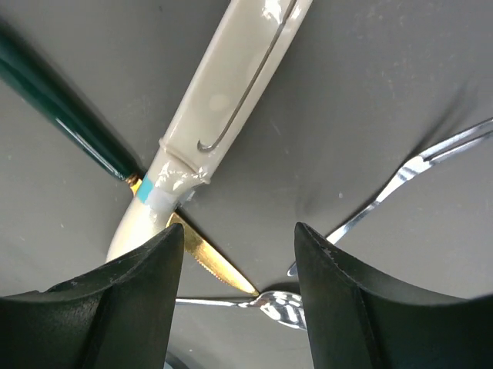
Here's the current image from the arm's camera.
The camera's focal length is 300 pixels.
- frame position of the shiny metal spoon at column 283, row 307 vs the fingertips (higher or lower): lower
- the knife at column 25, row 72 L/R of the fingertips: left
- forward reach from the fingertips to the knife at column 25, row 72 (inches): 1.3
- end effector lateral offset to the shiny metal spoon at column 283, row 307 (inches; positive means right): +1.1
